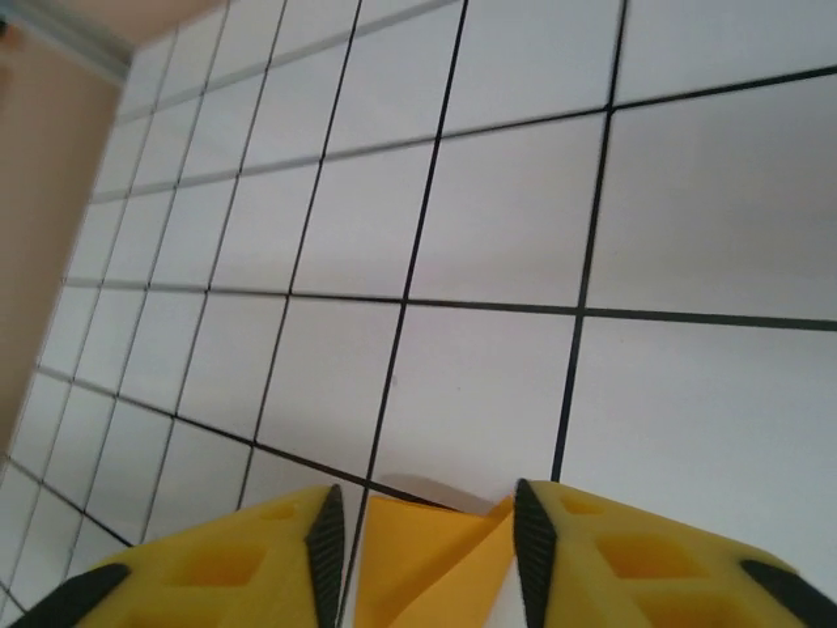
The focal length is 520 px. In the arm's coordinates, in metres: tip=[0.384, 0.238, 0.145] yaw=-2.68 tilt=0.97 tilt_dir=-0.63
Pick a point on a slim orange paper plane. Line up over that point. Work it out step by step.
Slim orange paper plane: pixel (434, 565)
Spot straight below the gripper: (628, 505)
Error right in the image ≈ -0.089 m
Error up in the image ≈ -0.024 m
Image right, in the arm's axes = (cos(yaw), sin(yaw)) = (cos(-2.68), sin(-2.68)) = (-0.895, -0.445)
Image up, in the arm's axes = (-sin(yaw), cos(yaw)) = (0.445, -0.895)
Move = error right * image right + error up * image up = -0.089 * (-0.895, -0.445) + (-0.024) * (0.445, -0.895) = (0.069, 0.061) m
New position = tip + move = (0.384, 0.238) + (0.069, 0.061) = (0.453, 0.299) m
Length of the move = sqrt(0.069^2 + 0.061^2) = 0.092 m
Already lined up (within 0.02 m)? 0.092 >= 0.02, so no
